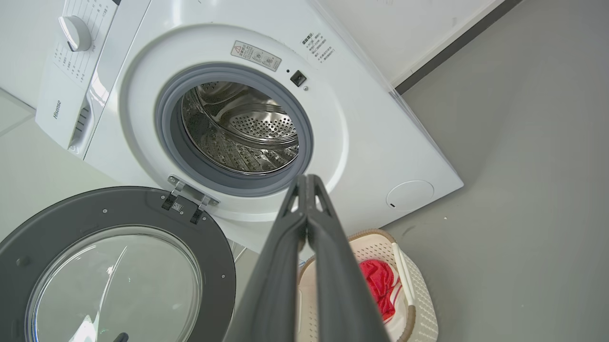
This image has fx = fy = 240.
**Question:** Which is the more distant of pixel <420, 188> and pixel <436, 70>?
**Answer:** pixel <436, 70>

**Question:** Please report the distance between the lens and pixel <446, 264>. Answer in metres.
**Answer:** 0.527 m

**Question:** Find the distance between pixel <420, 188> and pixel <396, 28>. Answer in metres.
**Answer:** 0.655 m

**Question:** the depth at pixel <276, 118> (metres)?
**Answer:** 0.906 m

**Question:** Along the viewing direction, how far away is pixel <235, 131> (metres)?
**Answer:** 0.950 m

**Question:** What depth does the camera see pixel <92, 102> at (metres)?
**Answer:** 0.461 m

